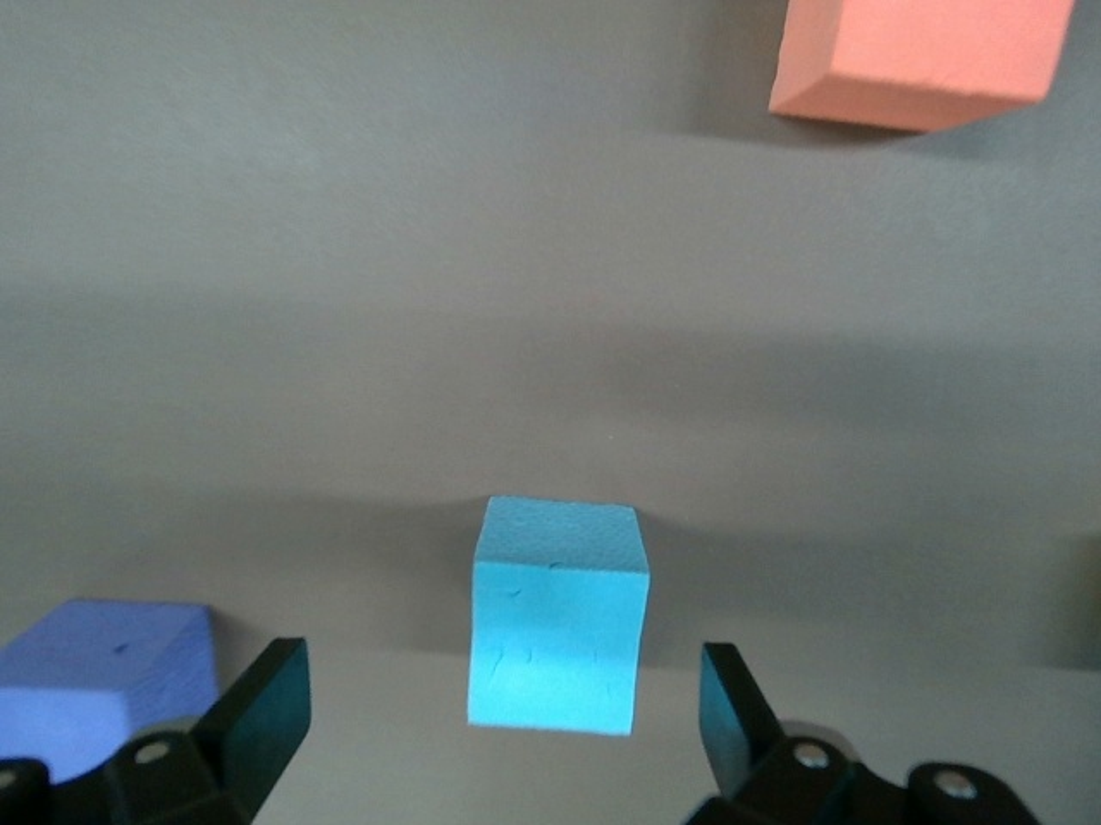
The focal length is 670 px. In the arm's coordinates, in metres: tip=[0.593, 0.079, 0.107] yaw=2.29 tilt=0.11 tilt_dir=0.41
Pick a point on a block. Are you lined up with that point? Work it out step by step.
Block: at (559, 566)
Spot straight below the gripper: (526, 553)
Error right in the picture ≈ 0.010 m
Error up in the picture ≈ -0.002 m
Picture right, in the arm's axes = (cos(yaw), sin(yaw)) = (cos(2.29), sin(2.29)) = (-0.659, 0.752)
Picture up, in the arm's axes = (-sin(yaw), cos(yaw)) = (-0.752, -0.659)
Move = error right × picture right + error up × picture up = 0.010 × (-0.659, 0.752) + (-0.002) × (-0.752, -0.659) = (-0.005, 0.009) m
Target = tip + move = (0.593, 0.079) + (-0.005, 0.009) = (0.588, 0.088) m
Length of the move = √((-0.005)² + 0.009²) = 0.010 m
Lined up (within 0.02 m)? 0.010 < 0.02, so yes
